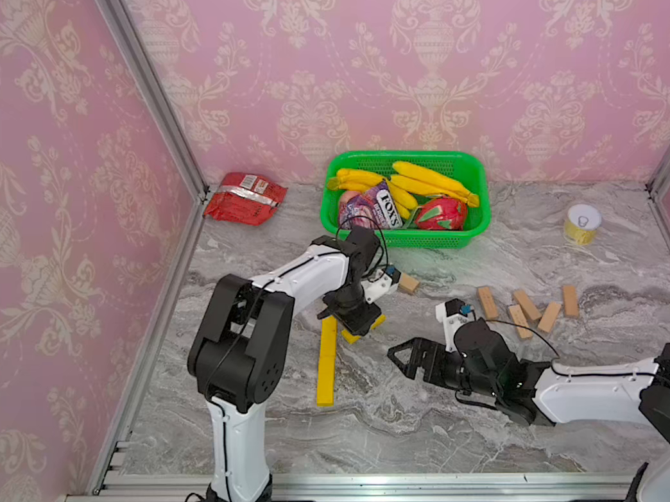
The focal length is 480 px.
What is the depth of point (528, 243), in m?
1.116
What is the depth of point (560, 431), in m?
0.848
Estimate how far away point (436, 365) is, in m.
0.766
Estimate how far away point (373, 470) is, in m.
0.806
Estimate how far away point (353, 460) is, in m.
0.823
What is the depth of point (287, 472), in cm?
81.0
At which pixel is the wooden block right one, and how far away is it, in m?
(488, 303), 1.001 m
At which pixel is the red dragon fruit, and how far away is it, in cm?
(445, 212), 105.8 cm
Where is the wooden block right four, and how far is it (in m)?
(570, 292), 1.031 m
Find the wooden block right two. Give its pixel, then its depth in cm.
(530, 311), 99.1 cm
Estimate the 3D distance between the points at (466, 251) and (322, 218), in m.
0.341
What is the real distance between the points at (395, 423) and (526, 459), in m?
0.234
